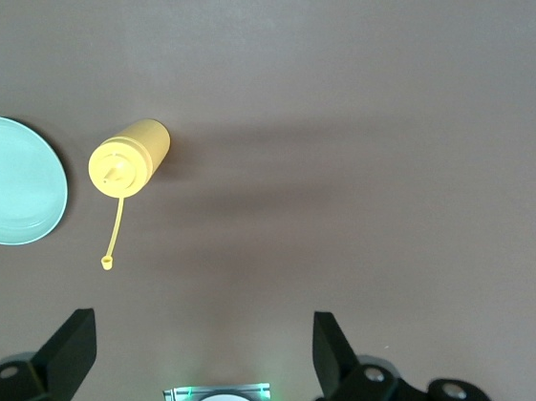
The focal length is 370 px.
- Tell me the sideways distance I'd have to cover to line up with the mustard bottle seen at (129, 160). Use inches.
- 3.7 inches to the left.
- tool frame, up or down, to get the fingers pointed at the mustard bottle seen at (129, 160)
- Up.
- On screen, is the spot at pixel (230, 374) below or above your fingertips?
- Below.
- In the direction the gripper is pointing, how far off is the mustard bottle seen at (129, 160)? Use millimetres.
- 227 millimetres.
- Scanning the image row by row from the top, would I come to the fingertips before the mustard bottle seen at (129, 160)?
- No.
